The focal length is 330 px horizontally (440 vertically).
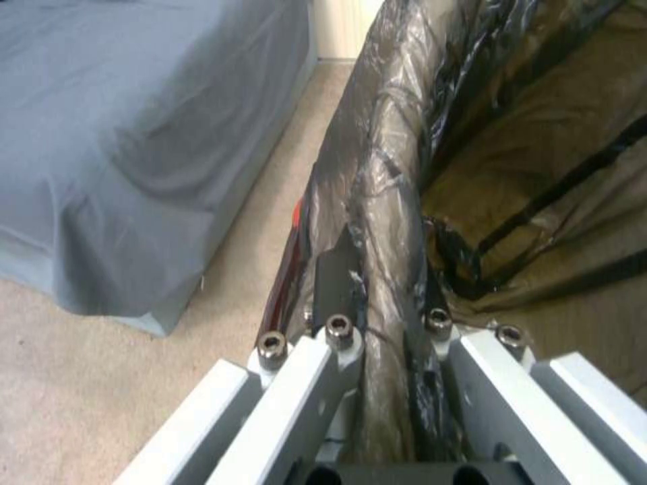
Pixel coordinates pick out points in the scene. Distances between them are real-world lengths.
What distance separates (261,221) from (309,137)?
23.1cm

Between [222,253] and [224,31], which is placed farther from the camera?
[222,253]

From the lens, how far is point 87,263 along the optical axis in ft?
1.255

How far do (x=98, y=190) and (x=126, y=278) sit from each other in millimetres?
93

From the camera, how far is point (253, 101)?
0.624m

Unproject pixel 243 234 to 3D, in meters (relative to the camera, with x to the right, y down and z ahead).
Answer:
(-0.171, -0.018, 0.683)

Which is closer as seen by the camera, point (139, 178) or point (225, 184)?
point (139, 178)

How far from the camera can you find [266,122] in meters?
0.685

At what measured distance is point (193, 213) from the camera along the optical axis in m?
0.483

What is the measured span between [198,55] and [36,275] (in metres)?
0.439

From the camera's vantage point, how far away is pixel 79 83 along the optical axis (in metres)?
0.451

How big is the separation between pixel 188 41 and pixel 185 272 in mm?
257

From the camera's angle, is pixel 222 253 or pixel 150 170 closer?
pixel 150 170

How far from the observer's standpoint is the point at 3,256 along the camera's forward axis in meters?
0.597

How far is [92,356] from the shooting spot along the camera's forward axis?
0.576 meters

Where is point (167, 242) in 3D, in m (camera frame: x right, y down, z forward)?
(-0.209, -0.003, 0.432)

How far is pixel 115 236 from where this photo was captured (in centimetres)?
38.8
